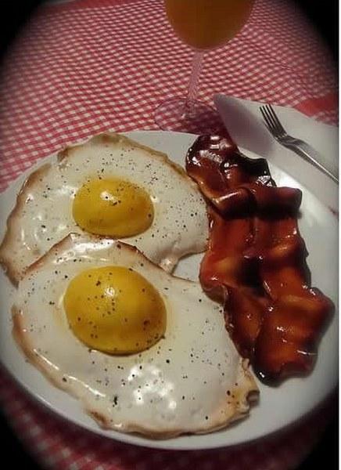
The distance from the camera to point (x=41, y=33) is 991 millimetres.
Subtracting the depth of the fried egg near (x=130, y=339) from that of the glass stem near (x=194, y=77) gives 251 millimetres.
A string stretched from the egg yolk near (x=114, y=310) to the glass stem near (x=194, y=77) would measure 324 millimetres.
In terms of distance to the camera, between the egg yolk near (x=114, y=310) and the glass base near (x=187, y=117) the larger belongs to the glass base.
